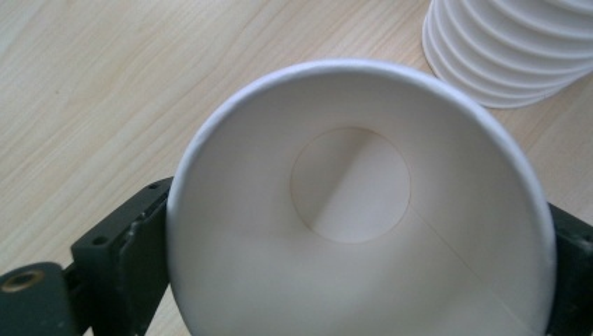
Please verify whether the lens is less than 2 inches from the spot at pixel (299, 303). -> No.
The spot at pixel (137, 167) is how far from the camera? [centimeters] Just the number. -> 18.1
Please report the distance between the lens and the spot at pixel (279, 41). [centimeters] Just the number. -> 19.0
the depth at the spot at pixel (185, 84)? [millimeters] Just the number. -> 190
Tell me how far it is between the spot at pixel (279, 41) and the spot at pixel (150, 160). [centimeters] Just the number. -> 10.8
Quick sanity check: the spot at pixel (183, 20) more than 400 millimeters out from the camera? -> No.
